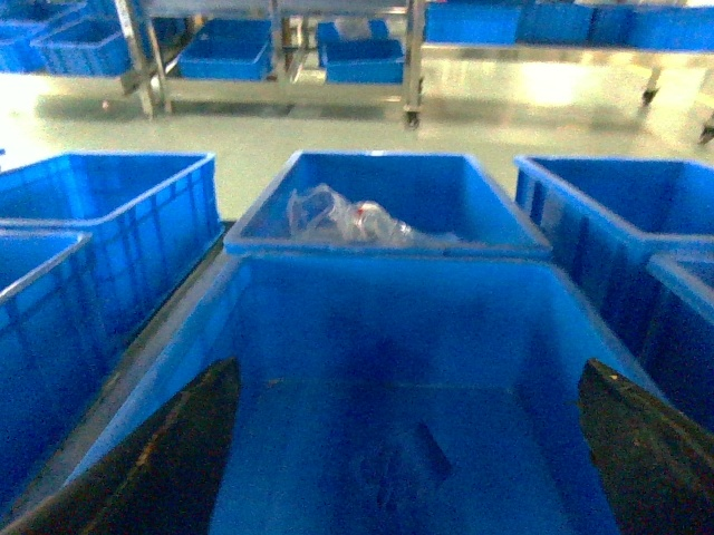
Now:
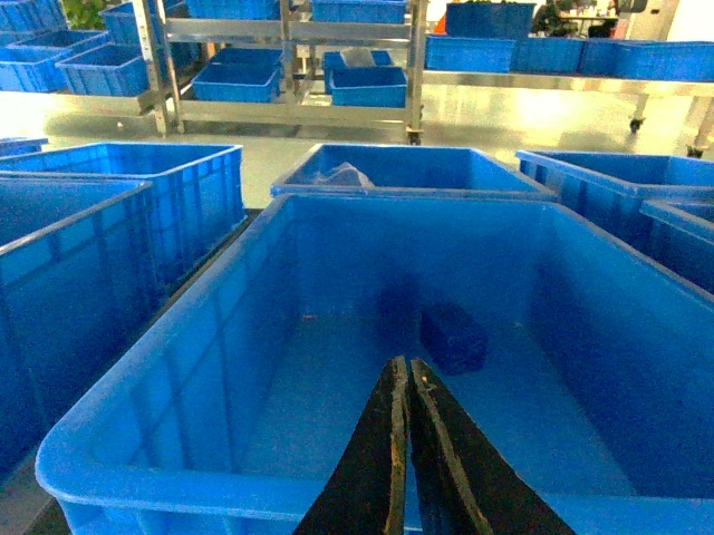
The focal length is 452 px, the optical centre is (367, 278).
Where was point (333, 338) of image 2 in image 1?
[297, 414]
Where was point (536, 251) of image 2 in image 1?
[526, 316]
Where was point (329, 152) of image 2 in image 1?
[309, 162]
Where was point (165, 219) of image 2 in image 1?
[116, 264]
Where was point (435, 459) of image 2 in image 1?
on the gripper
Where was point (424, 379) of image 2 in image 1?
on the gripper
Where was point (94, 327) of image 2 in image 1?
[17, 427]
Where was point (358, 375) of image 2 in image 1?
[321, 469]
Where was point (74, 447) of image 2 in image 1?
out of view
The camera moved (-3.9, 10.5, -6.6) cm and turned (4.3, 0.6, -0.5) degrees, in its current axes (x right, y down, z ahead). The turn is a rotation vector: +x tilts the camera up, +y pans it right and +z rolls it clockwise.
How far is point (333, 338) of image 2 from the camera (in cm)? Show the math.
Match in image 1: (297, 414)
Lens distortion: small
Without the rotation = (297, 414) rotated by (-4.3, -0.6, 0.5) degrees = (289, 452)
Disparity in y = 452 - 338 = 114 px
Pixels from centre = 452 - 278 = 174 px
Depth = (focal length · move down - pixels from centre · move ahead) / disparity = (452 · 10.5 - 174 · (-6.6)) / 114 = (4746 - (-1148.4)) / 114 = 5894.4 / 114 = 51.7 cm
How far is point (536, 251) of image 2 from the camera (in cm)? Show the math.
Match in image 1: (526, 316)
Lens distortion: small
Without the rotation = (526, 316) rotated by (-4.3, -0.6, 0.5) degrees = (522, 352)
Disparity in y = 352 - 251 = 101 px
Pixels from centre = 352 - 278 = 74 px
Depth = (focal length · move down - pixels from centre · move ahead) / disparity = (452 · 10.5 - 74 · (-6.6)) / 101 = (4746 - (-488.4)) / 101 = 5234.4 / 101 = 51.8 cm
